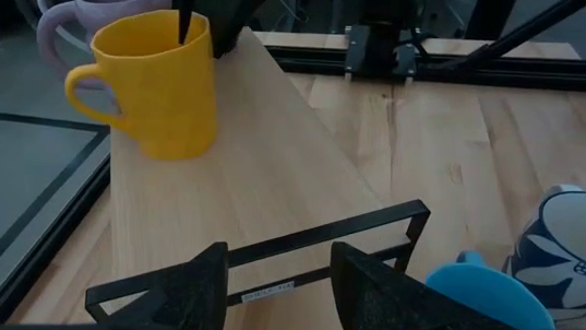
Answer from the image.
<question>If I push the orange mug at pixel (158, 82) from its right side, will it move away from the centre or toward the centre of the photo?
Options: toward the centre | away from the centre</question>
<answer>away from the centre</answer>
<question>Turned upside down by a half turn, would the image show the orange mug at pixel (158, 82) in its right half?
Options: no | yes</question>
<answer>yes</answer>
